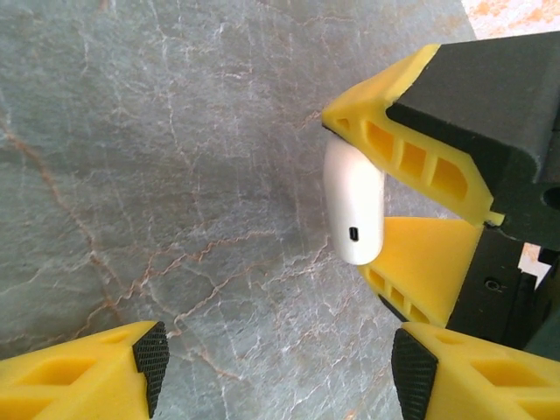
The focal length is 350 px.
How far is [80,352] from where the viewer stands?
71 mm

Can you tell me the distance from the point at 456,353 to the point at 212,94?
0.380 feet

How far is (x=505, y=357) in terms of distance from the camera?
6.8 cm

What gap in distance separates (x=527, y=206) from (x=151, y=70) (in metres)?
0.115

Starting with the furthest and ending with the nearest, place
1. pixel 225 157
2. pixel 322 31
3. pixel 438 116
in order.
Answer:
pixel 322 31
pixel 225 157
pixel 438 116

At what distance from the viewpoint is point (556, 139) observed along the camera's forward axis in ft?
0.228

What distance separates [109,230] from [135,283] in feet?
0.058

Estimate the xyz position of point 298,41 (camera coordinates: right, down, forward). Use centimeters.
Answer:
(1.2, -9.0, 18.2)

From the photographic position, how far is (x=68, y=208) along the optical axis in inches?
3.62

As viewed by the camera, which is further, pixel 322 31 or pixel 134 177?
pixel 322 31

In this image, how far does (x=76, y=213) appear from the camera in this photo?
9.3 centimetres

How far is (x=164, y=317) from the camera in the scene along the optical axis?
4.30 inches

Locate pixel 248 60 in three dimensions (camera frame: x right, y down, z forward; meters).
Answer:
(-0.012, -0.066, 0.151)

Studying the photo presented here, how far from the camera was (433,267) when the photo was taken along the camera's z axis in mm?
144

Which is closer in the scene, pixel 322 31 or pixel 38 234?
pixel 38 234

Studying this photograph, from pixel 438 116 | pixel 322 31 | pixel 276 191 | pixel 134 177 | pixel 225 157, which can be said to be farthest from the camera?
pixel 322 31

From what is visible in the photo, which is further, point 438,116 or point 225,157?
point 225,157

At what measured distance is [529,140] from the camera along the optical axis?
6.8 cm

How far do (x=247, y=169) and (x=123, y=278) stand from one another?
0.066 metres

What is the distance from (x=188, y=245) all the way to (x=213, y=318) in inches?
1.11

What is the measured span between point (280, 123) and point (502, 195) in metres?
0.106

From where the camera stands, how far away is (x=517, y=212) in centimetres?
7.7

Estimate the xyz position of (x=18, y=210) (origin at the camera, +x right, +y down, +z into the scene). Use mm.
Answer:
(-63, 0, 84)
